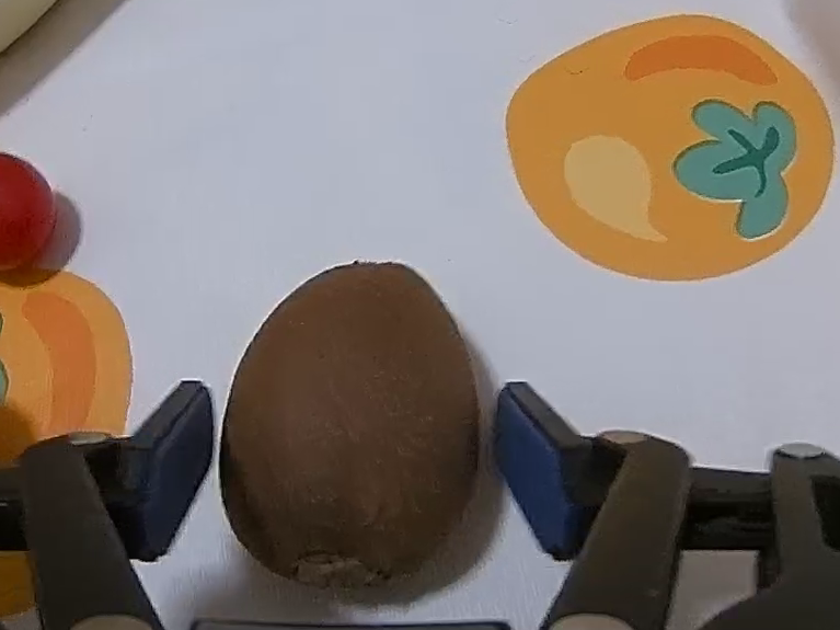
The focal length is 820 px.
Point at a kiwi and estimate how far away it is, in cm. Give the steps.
Location: (349, 444)
Endpoints: (223, 425), (479, 425)
Span in pixels = 479 - 223 = 256 px
True span ~ 4.2 cm
Depth = focal length * true span / span in pixels = 820 * 4.2 / 256 = 13.5 cm
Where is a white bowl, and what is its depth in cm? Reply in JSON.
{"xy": [9, 9], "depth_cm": 24.1}
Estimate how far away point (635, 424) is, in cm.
15.9
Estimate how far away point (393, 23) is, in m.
0.239
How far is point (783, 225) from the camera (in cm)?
17.6
